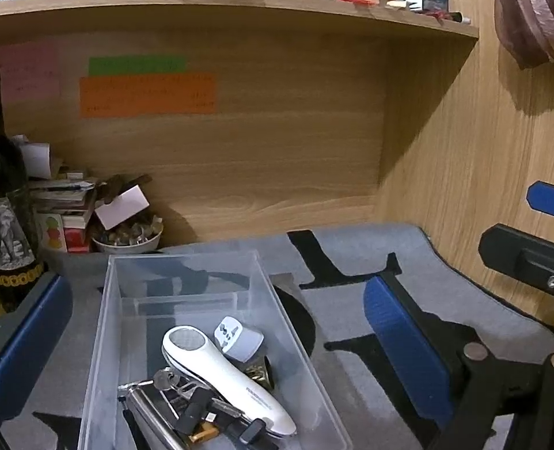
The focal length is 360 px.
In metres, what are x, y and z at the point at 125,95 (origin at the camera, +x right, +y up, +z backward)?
(-0.220, 0.189, -0.461)

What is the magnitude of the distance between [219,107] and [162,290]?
0.295 metres

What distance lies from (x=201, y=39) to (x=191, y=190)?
0.790 feet

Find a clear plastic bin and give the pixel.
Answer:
[126,378]

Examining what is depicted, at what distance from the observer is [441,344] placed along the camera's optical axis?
0.271ft

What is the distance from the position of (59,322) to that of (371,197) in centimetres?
66.0

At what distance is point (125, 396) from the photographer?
0.899 feet

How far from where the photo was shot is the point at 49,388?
0.847ft

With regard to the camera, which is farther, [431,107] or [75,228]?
[431,107]

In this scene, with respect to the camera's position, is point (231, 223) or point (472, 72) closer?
point (472, 72)

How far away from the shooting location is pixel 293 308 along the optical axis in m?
0.431

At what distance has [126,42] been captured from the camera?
1.405 feet

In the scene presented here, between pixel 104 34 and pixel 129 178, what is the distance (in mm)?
227

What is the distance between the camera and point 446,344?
3.25 inches

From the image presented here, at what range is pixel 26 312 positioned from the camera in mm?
78

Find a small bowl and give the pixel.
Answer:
(129, 240)

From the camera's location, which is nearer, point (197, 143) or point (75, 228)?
point (75, 228)

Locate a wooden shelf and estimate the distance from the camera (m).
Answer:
(160, 4), 0.254 m

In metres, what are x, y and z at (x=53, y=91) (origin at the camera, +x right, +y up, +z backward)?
(-0.324, 0.191, -0.416)

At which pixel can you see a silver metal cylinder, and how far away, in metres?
(164, 433), 0.240 metres

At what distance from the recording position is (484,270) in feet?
1.492
